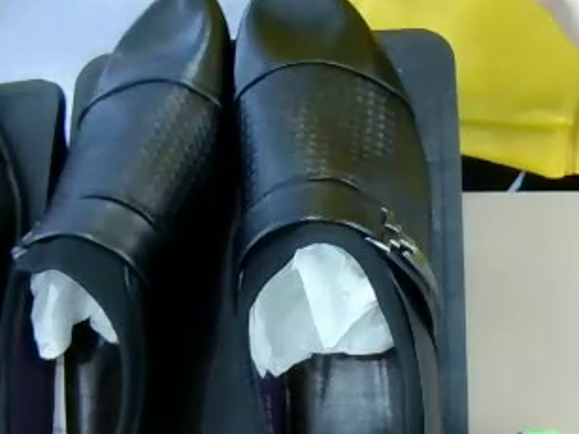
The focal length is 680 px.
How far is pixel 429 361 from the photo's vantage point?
0.25 m

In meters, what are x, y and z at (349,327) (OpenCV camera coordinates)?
(0.023, 0.042, 0.257)

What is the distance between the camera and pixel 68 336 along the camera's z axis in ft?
0.97

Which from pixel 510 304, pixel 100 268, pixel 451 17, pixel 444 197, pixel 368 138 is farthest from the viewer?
pixel 451 17

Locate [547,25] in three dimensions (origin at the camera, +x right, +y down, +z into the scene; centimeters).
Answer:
(17.9, -13.9, 44.8)

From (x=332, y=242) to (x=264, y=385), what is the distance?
6.8cm

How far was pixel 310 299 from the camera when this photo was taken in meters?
0.26

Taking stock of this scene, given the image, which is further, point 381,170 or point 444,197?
point 444,197

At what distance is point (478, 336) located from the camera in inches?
15.57

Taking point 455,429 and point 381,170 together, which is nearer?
point 381,170

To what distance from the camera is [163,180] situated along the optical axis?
11.65 inches

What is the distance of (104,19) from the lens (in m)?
1.88

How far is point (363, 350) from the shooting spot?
262mm

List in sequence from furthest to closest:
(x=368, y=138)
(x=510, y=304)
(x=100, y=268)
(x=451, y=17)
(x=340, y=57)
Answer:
(x=451, y=17), (x=510, y=304), (x=340, y=57), (x=368, y=138), (x=100, y=268)

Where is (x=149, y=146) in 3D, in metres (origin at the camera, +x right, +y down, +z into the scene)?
(-0.063, -0.032, 0.305)

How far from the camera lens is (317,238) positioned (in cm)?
24.8

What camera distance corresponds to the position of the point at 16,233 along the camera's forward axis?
35.1cm

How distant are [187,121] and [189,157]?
0.02m

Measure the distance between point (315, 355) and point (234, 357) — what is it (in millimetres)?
77

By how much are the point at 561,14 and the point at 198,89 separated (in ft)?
0.57

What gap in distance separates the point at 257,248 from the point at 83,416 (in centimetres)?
12.5

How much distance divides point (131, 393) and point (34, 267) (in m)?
0.06
